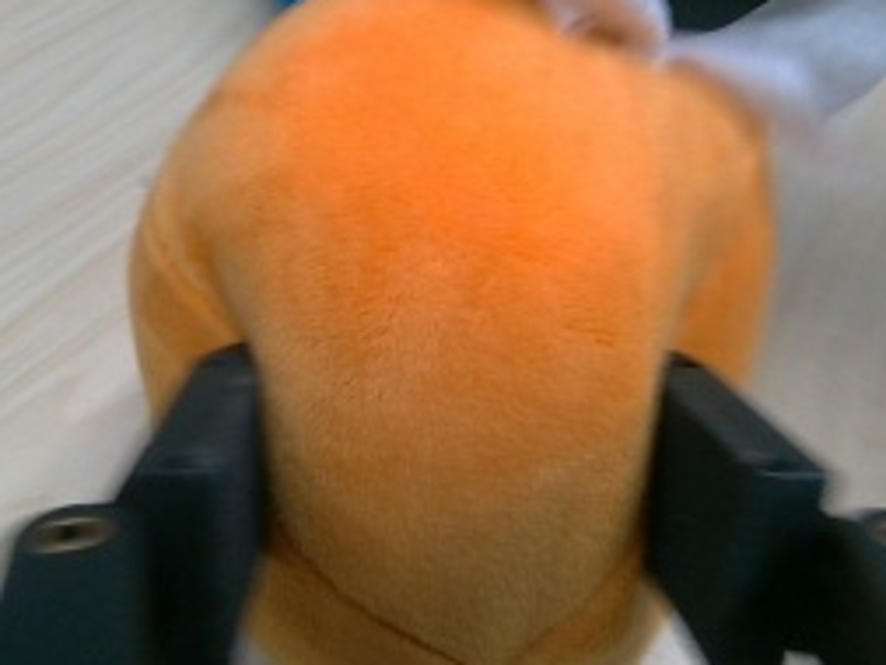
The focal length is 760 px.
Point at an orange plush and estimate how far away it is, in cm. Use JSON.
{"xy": [457, 278], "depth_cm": 8.0}
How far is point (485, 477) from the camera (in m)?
0.080
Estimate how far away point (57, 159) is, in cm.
27.2
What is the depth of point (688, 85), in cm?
10.2
